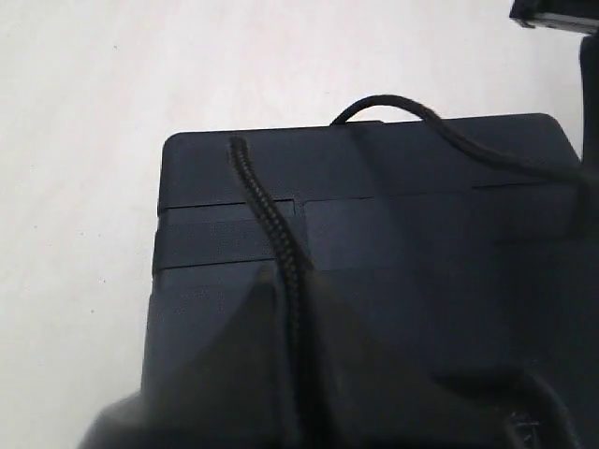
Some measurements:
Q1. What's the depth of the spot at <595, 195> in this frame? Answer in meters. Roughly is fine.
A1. 0.28 m

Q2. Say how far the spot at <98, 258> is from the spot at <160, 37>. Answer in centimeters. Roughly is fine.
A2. 25 cm

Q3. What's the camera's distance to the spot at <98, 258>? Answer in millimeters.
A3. 326 mm

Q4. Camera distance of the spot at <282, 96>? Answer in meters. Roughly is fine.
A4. 0.42 m

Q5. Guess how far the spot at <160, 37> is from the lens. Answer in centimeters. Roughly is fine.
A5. 47 cm

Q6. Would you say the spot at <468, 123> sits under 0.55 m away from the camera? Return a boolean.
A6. true

